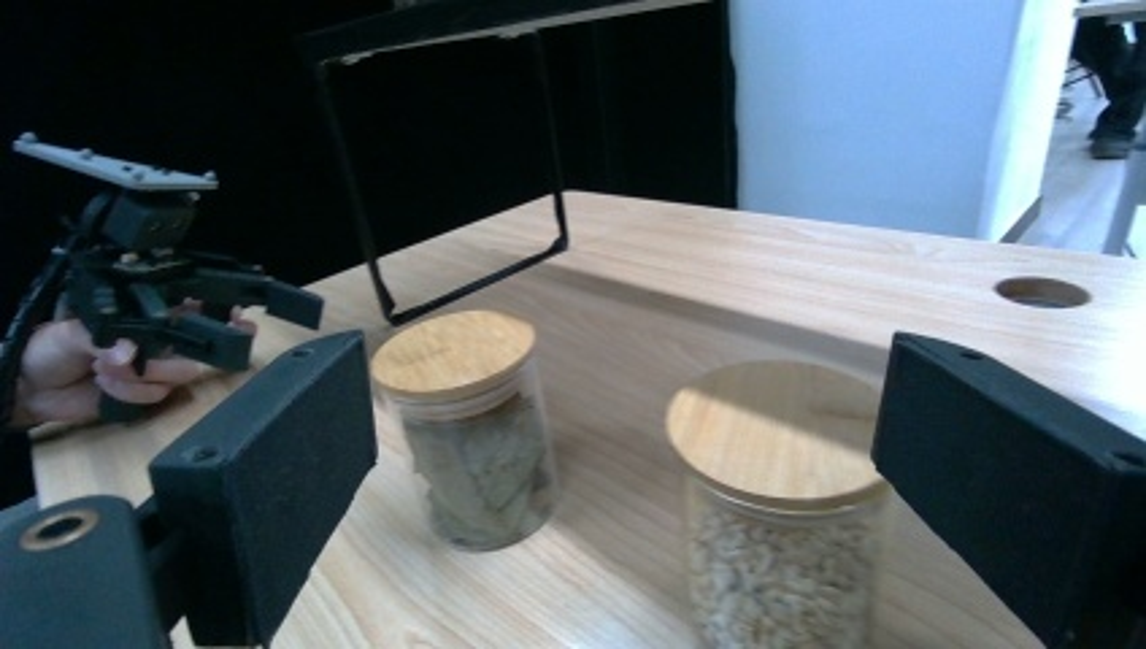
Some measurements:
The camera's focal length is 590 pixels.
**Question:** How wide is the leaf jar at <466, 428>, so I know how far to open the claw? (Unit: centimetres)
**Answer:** That'd be about 5.7 centimetres.

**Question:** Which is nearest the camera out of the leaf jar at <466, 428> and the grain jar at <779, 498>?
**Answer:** I'd say the grain jar.

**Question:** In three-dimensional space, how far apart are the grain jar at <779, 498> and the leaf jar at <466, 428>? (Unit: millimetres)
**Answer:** Looks like 120 millimetres.

